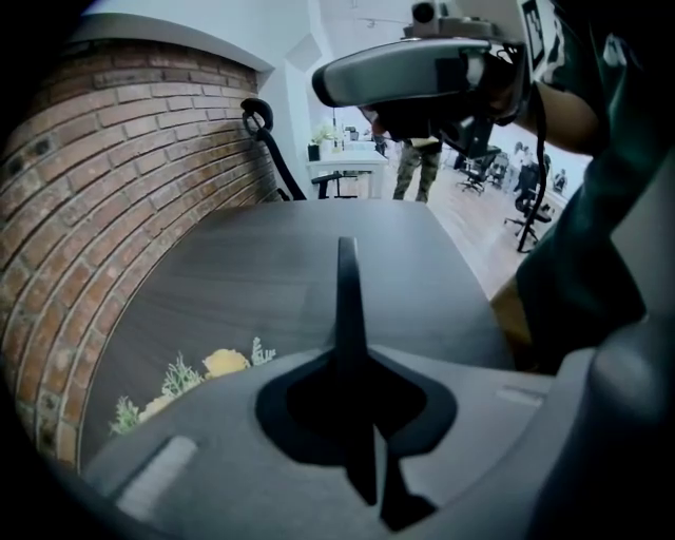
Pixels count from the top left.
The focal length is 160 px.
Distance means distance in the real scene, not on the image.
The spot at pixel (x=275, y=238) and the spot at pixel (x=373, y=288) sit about 248 millimetres from each other.
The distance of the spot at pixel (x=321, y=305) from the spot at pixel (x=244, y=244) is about 258 millimetres.
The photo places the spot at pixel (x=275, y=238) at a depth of 346 millimetres.
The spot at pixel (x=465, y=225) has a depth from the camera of 2078 millimetres.
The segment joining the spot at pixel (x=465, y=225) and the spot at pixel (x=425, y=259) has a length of 2553 millimetres.
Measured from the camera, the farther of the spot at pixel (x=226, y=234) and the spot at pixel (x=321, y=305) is the spot at pixel (x=226, y=234).
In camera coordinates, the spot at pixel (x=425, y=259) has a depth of 287 millimetres.
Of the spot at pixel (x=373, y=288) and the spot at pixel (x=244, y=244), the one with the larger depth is the spot at pixel (x=244, y=244).
